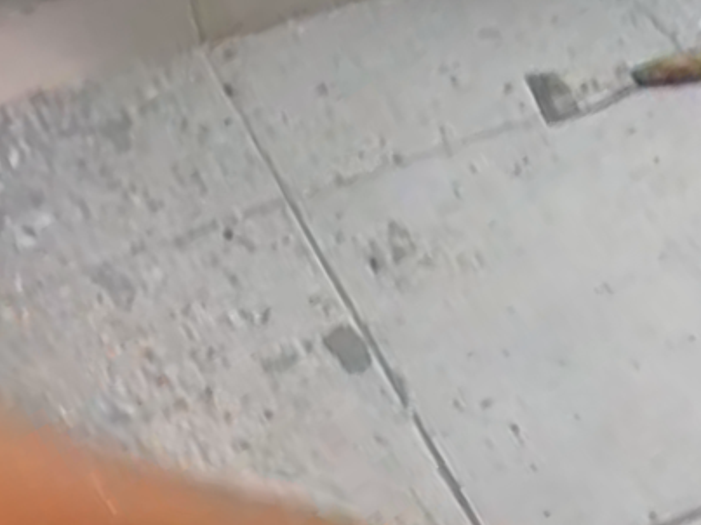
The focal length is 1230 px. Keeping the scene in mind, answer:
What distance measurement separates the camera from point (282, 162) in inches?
41.64

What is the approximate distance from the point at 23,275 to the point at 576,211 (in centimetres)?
44.9

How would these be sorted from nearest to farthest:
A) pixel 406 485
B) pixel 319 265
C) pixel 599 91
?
pixel 406 485
pixel 319 265
pixel 599 91

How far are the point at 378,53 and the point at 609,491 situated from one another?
0.50 metres

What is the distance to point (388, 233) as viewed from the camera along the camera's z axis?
997 millimetres

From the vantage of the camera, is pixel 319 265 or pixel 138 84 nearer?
pixel 319 265

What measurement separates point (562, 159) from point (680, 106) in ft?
0.40

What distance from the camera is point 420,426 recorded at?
87.0 cm

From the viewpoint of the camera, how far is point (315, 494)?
2.742ft

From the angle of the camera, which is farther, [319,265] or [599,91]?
[599,91]

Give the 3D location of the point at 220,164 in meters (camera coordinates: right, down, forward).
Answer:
(-0.111, -0.083, 1.059)

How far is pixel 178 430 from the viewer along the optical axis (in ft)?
2.89

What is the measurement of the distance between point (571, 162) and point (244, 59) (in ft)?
1.07

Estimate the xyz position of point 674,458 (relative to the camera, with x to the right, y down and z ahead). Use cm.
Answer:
(22.2, 13.4, 83.0)

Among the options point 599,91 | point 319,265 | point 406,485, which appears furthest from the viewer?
point 599,91

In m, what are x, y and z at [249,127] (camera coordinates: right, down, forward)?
(-0.088, -0.118, 1.089)

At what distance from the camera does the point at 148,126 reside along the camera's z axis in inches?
43.30

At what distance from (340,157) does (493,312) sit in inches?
8.36

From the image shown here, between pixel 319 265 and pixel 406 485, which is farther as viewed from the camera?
pixel 319 265

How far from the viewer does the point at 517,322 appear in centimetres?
93.0

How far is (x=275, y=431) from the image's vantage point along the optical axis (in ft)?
2.87

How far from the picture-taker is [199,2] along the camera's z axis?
1142mm

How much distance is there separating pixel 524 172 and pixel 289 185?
19.8cm
